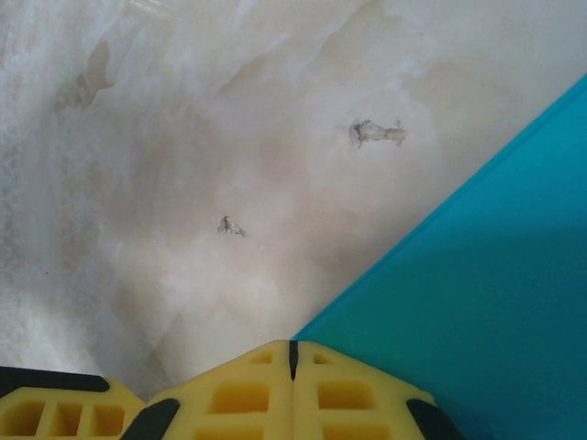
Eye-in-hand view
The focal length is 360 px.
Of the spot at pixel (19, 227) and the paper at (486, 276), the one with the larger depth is the spot at pixel (19, 227).
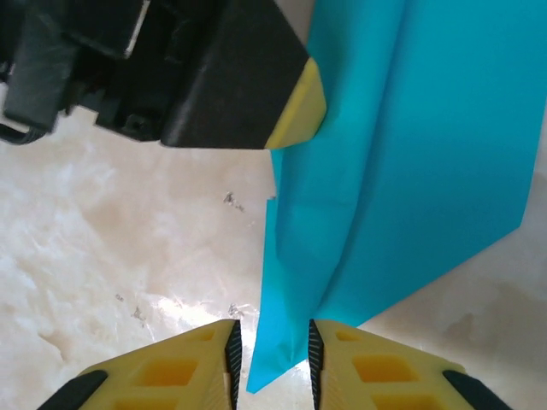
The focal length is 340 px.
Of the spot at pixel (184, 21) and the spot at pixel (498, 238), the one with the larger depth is the spot at pixel (498, 238).
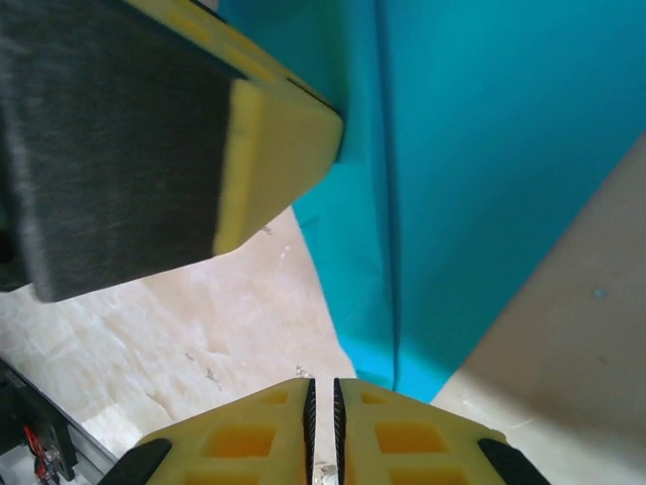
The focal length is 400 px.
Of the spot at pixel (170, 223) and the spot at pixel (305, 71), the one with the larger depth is the spot at pixel (305, 71).
